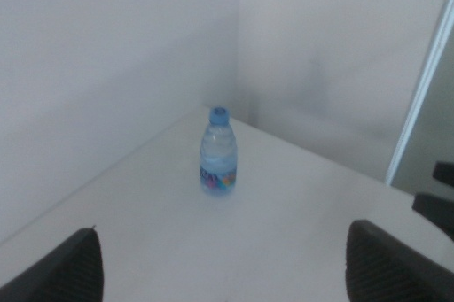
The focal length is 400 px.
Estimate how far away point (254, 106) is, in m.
1.035
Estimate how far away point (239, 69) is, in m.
0.994
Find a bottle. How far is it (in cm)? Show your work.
Position in the image: (217, 151)
Endpoints: (200, 151), (237, 151)
Apparent size = 237 - 200 = 37 px
Actual size ~ 6.0 cm
Depth = focal length * actual size / apparent size = 400 * 6.0 / 37 = 64.9 cm
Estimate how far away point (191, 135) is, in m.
0.887
